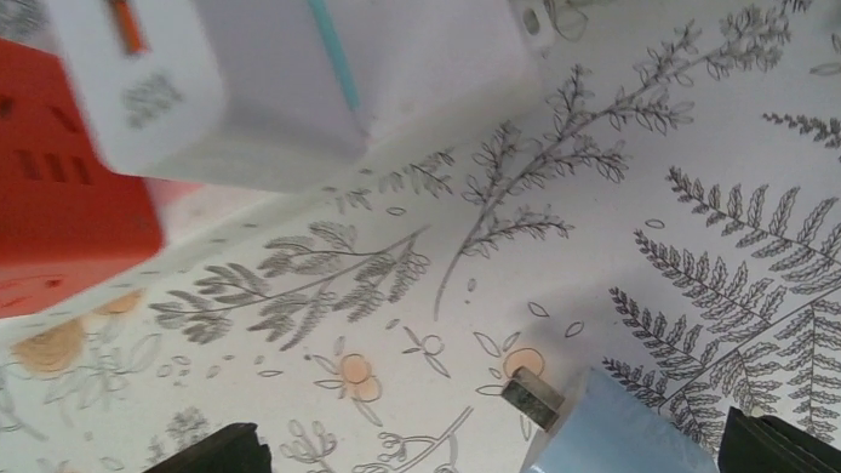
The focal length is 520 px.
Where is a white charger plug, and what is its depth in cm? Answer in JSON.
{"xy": [209, 92], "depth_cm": 8.7}
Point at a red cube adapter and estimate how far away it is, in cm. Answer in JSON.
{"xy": [70, 231], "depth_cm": 12.5}
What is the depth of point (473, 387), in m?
0.165
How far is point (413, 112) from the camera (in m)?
0.131
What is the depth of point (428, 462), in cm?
17.1
